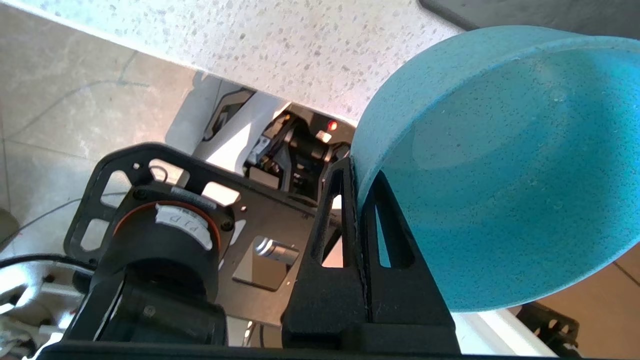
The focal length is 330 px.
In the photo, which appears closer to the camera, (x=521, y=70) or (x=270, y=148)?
(x=521, y=70)

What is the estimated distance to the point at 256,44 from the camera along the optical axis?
22.9 cm

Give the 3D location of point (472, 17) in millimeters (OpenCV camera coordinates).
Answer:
(117, -127, 245)

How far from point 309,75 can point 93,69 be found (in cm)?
97.3

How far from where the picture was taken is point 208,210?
0.290 metres

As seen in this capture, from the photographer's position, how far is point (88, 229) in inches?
11.10

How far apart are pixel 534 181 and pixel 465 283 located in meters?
0.060

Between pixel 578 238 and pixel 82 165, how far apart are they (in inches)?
50.80

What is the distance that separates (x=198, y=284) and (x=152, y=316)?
6.0 centimetres

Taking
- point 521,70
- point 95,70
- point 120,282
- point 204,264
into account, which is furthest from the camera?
point 95,70

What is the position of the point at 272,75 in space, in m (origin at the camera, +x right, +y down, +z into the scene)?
(-0.035, -0.082, 0.243)

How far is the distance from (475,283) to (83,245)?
12.21 inches

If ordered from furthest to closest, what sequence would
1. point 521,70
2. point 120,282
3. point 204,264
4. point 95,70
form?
1. point 95,70
2. point 204,264
3. point 120,282
4. point 521,70

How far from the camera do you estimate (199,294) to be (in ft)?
0.782

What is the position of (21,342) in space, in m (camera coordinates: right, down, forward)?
(-1.358, 0.724, 1.471)

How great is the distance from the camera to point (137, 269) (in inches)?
8.31

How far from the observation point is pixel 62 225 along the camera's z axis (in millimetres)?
1165

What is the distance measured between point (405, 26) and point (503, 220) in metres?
0.159

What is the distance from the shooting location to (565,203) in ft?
0.484

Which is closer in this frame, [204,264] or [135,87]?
[204,264]

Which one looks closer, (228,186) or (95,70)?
(228,186)

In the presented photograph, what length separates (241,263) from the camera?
33.7 cm

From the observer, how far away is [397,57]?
253mm
